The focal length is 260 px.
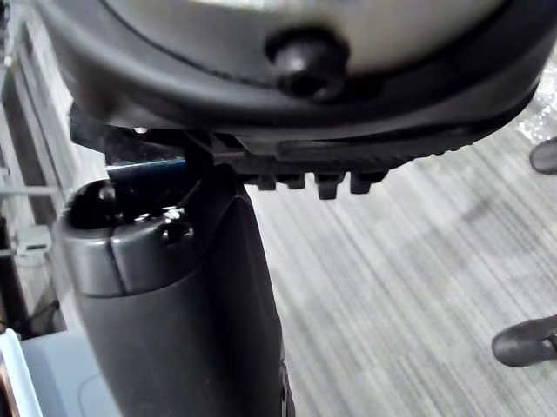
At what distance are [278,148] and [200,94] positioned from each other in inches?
0.88

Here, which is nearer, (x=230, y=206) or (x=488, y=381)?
(x=230, y=206)

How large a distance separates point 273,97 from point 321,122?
0.035 feet

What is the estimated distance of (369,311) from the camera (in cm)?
67.8

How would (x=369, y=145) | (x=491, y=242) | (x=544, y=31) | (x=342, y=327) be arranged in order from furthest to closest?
(x=342, y=327), (x=491, y=242), (x=369, y=145), (x=544, y=31)

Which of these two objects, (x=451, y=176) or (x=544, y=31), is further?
(x=451, y=176)

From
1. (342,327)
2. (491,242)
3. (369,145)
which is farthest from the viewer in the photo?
(342,327)

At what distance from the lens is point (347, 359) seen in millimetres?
733

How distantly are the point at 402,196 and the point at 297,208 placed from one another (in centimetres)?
27.6

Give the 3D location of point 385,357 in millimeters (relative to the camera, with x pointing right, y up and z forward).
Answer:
(259, -368, 670)

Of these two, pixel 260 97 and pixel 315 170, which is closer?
pixel 260 97

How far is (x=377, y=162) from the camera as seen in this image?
75 millimetres

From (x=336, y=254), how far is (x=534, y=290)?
0.400 meters

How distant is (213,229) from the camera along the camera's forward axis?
5.7 centimetres

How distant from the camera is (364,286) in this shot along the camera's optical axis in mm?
675

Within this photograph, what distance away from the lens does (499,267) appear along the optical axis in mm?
524

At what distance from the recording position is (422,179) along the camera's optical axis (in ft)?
1.864

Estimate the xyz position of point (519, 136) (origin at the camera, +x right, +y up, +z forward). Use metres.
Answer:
(0.428, 0.139, 0.477)

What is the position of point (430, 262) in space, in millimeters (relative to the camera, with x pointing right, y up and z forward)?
(325, -112, 587)

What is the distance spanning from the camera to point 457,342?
22.79 inches

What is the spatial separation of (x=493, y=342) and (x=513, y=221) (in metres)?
0.247

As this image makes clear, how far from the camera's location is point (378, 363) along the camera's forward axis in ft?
2.247

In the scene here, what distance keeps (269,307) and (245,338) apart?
17 millimetres
